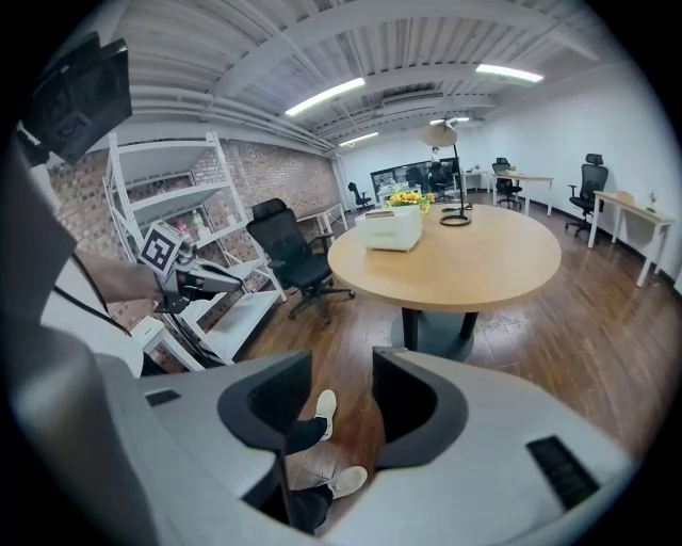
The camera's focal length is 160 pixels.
Operator: How far does the camera sit from the box at (391,230)? [m]
Robot: 0.47
Operator: which one is more distant the spot at (441,161) or the spot at (366,309)
Robot: spot at (441,161)
Operator: Which of the spot at (281,285) or the spot at (217,213) is the shorter distance from the camera?
Robot: spot at (281,285)
Operator: The spot at (199,254) to the box at (391,230), how far? [m]
Robot: 1.83
Operator: The spot at (255,261) closer than the spot at (374,298)? Write 1 for yes and 0 for no.
Robot: 0
Operator: The spot at (374,298) is how far from the spot at (255,261)? [m]
Robot: 1.46
Operator: Compute the depth of the spot at (199,254) in camera coordinates. [m]
Robot: 1.33
Operator: Find the distance between the spot at (281,285) and the spot at (366,309). [m]
Robot: 0.73
